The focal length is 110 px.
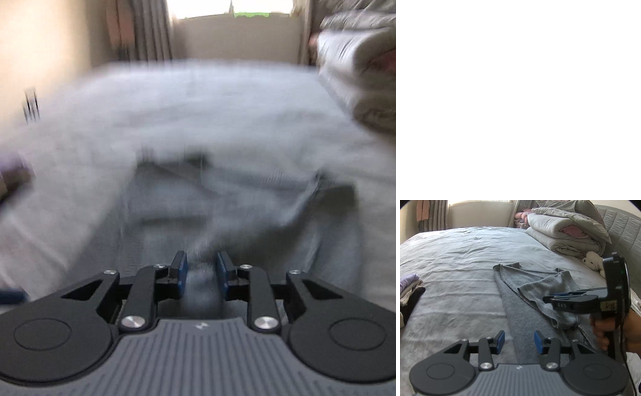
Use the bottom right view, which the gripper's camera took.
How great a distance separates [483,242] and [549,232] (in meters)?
0.412

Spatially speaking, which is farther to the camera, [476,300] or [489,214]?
[489,214]

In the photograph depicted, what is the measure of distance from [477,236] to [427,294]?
63.0cm

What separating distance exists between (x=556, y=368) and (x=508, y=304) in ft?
0.572

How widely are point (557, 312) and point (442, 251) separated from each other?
56.4 cm

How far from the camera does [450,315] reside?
0.187 metres

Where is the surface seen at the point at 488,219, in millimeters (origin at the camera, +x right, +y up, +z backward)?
(-599, 1722, -1694)

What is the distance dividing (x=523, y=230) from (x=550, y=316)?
1256mm

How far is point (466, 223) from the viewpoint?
63.57 inches

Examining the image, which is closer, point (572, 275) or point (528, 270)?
point (528, 270)

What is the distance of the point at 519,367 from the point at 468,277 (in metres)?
0.286

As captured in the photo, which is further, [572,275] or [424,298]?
[572,275]

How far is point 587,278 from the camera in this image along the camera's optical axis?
0.433 m

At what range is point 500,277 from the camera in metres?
0.287

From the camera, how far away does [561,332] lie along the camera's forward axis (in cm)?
19.3

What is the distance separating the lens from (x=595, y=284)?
42.0 cm

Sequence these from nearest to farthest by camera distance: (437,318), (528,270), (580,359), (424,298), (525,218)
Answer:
(580,359) → (437,318) → (424,298) → (528,270) → (525,218)

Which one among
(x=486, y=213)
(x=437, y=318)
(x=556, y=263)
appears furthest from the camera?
(x=486, y=213)

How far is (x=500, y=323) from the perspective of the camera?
0.200 m

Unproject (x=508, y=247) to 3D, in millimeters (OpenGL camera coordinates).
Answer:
(-51, 300, -520)

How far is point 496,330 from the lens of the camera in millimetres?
188

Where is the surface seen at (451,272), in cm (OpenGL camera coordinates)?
(-20.6, 10.4, -28.9)

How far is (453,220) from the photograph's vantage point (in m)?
1.484
